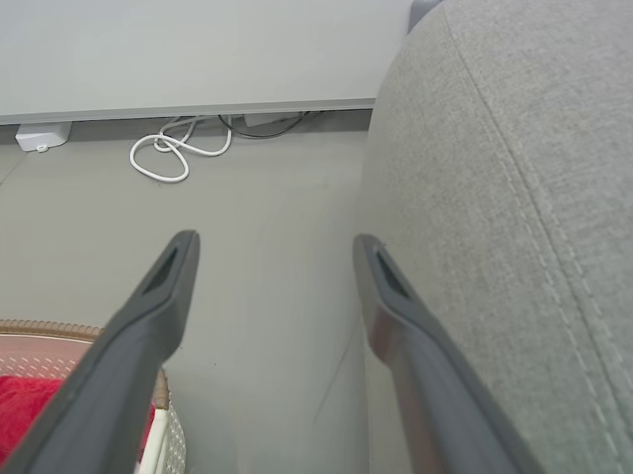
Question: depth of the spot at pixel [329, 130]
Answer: 74.2 centimetres.

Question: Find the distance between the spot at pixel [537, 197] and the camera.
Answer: 14.3 centimetres.

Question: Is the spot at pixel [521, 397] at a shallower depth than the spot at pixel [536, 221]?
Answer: Yes.

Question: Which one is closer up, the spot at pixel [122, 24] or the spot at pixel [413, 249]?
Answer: The spot at pixel [413, 249].

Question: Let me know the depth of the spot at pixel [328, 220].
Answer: 59.3 centimetres.

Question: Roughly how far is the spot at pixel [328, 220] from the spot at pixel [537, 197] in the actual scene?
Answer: 45.4 centimetres.

